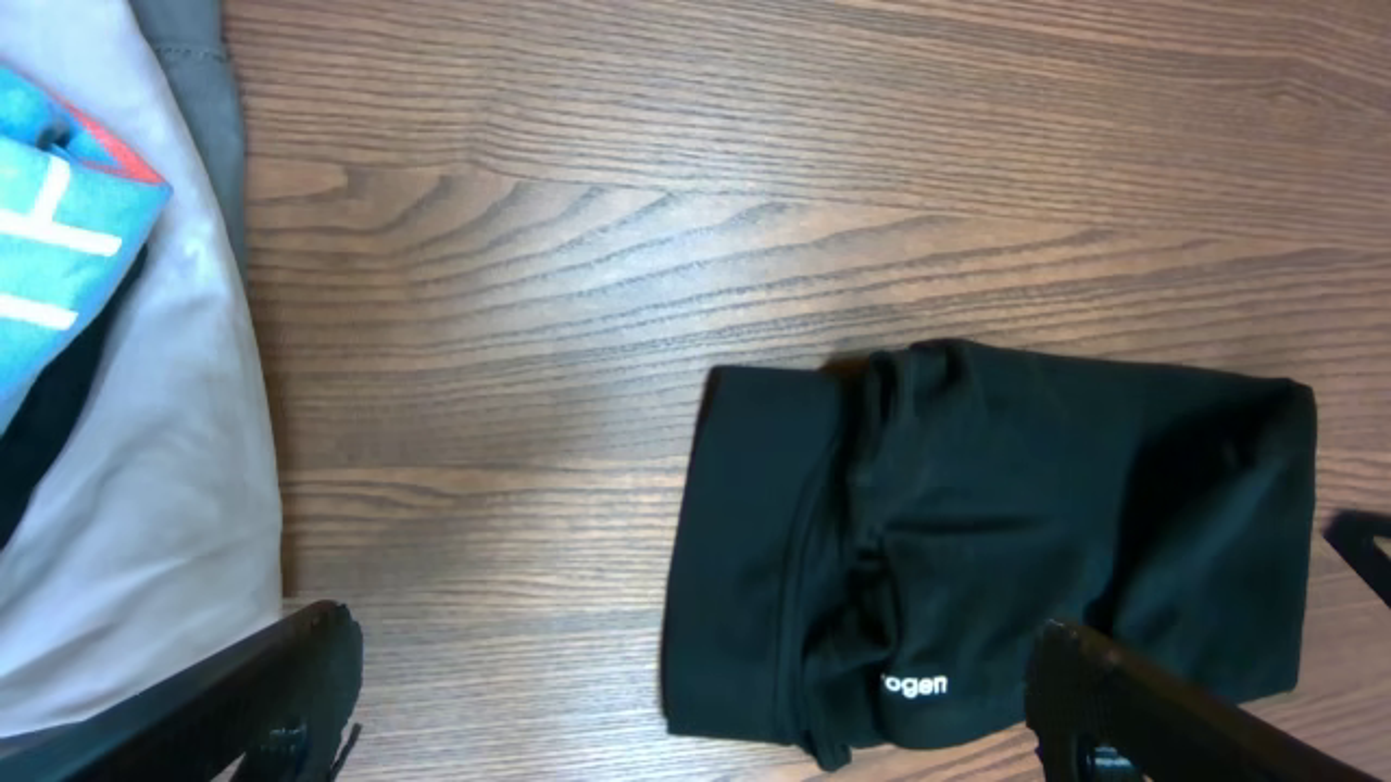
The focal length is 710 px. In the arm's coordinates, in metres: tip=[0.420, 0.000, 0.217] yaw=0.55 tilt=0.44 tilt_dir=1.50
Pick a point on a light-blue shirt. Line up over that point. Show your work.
Light-blue shirt: pixel (55, 196)
Where the gripper would land: (561, 416)
Gap right in the picture ≈ -0.125 m
Gap up in the picture ≈ 0.072 m
Picture right, in the arm's axes = (cos(yaw), sin(yaw)) = (cos(0.55), sin(0.55)) = (0.853, 0.523)
Picture up, in the arm's axes = (-sin(yaw), cos(yaw)) = (-0.523, 0.853)
Move = gap right × picture right + gap up × picture up = -0.125 × (0.853, 0.523) + 0.072 × (-0.523, 0.853) = (-0.144, -0.004) m
Target = tip + move = (0.420, 0.000) + (-0.144, -0.004) = (0.276, -0.004) m
Distance to move = √((-0.144)² + (-0.004)²) = 0.144 m
Lined up before moving (within 0.02 m)? 0.144 ≥ 0.02, so no
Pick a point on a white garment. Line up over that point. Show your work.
White garment: pixel (131, 500)
Where the gripper would land: (561, 416)
Gap right in the picture ≈ -0.140 m
Gap up in the picture ≈ -0.015 m
Picture right, in the arm's axes = (cos(yaw), sin(yaw)) = (cos(0.55), sin(0.55)) = (0.853, 0.523)
Picture up, in the arm's axes = (-sin(yaw), cos(yaw)) = (-0.523, 0.853)
Move = gap right × picture right + gap up × picture up = -0.140 × (0.853, 0.523) + (-0.015) × (-0.523, 0.853) = (-0.112, -0.086) m
Target = tip + move = (0.420, 0.000) + (-0.112, -0.086) = (0.308, -0.086) m
Distance to move = √((-0.112)² + (-0.086)²) = 0.141 m
Lined up before moving (within 0.02 m)? 0.141 ≥ 0.02, so no
